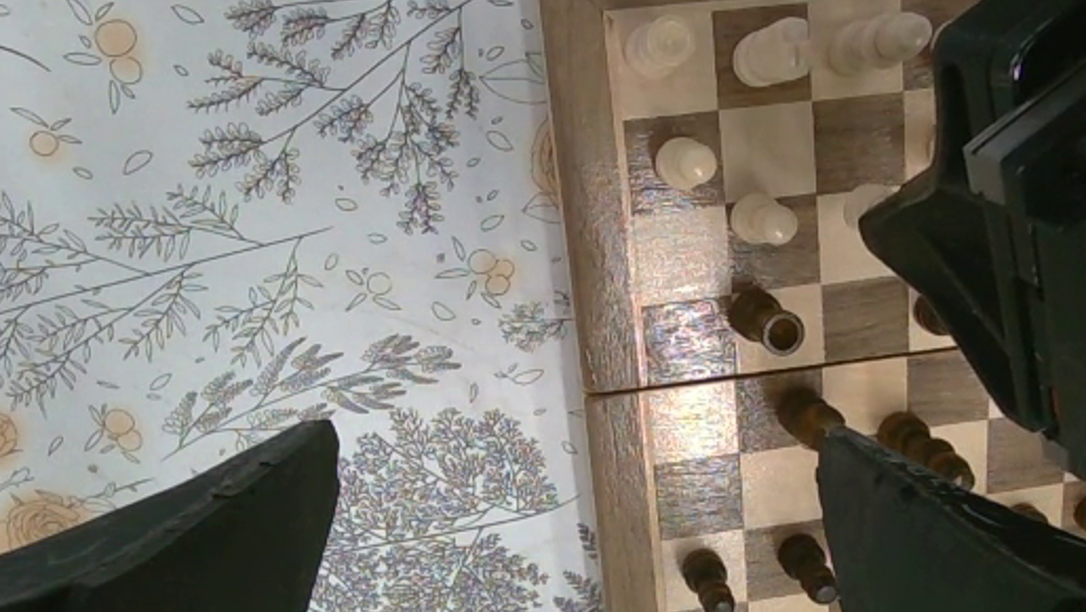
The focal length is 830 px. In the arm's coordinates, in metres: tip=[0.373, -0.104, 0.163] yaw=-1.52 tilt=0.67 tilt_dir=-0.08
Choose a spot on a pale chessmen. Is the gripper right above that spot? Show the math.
Pale chessmen: pixel (770, 53)
Spot straight below the gripper: (534, 303)
Gap right in the image ≈ 0.066 m
Gap up in the image ≈ 0.082 m
Image right, in the arm's axes = (cos(yaw), sin(yaw)) = (cos(-1.52), sin(-1.52)) = (0.051, -0.999)
Image up, in the arm's axes = (-sin(yaw), cos(yaw)) = (0.999, 0.051)
Move = gap right × image right + gap up × image up = 0.066 × (0.051, -0.999) + 0.082 × (0.999, 0.051) = (0.085, -0.062) m
Goal = tip + move = (0.373, -0.104) + (0.085, -0.062) = (0.458, -0.166) m
Distance to move = √(0.085² + (-0.062)²) = 0.105 m
Lined up (within 0.02 m)? 0.105 ≥ 0.02, so no
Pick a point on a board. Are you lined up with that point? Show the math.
Board: pixel (699, 469)
Spot straight below the gripper: (534, 303)
Gap right in the image ≈ 0.056 m
Gap up in the image ≈ -0.055 m
Image right, in the arm's axes = (cos(yaw), sin(yaw)) = (cos(-1.52), sin(-1.52)) = (0.051, -0.999)
Image up, in the arm's axes = (-sin(yaw), cos(yaw)) = (0.999, 0.051)
Move = gap right × image right + gap up × image up = 0.056 × (0.051, -0.999) + (-0.055) × (0.999, 0.051) = (-0.052, -0.059) m
Goal = tip + move = (0.373, -0.104) + (-0.052, -0.059) = (0.321, -0.163) m
Distance to move = √((-0.052)² + (-0.059)²) = 0.079 m
Lined up (within 0.02 m)? 0.079 ≥ 0.02, so no
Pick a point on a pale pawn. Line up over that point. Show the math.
Pale pawn: pixel (764, 222)
Spot straight below the gripper: (534, 303)
Gap right in the image ≈ 0.069 m
Gap up in the image ≈ 0.033 m
Image right, in the arm's axes = (cos(yaw), sin(yaw)) = (cos(-1.52), sin(-1.52)) = (0.051, -0.999)
Image up, in the arm's axes = (-sin(yaw), cos(yaw)) = (0.999, 0.051)
Move = gap right × image right + gap up × image up = 0.069 × (0.051, -0.999) + 0.033 × (0.999, 0.051) = (0.036, -0.067) m
Goal = tip + move = (0.373, -0.104) + (0.036, -0.067) = (0.409, -0.171) m
Distance to move = √(0.036² + (-0.067)²) = 0.076 m
Already lined up (within 0.02 m)? 0.076 ≥ 0.02, so no
